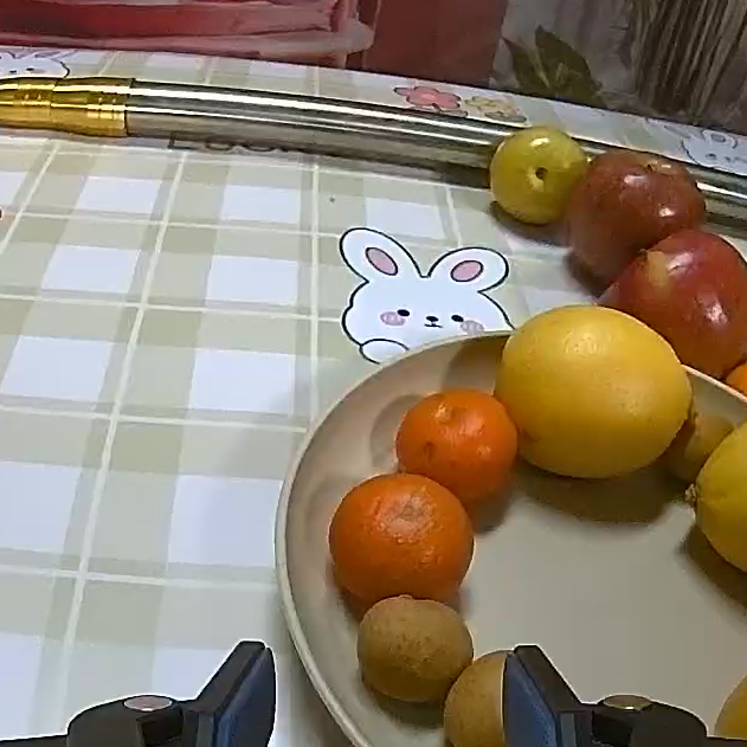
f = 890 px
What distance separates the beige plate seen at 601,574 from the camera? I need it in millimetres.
About 264 mm.
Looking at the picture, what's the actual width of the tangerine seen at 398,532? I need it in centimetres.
About 3.7 cm.
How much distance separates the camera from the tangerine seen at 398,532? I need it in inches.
About 8.9 in.
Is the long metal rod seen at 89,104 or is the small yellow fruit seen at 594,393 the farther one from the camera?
The long metal rod.
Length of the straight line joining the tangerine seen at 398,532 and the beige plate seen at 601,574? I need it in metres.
About 0.076 m.
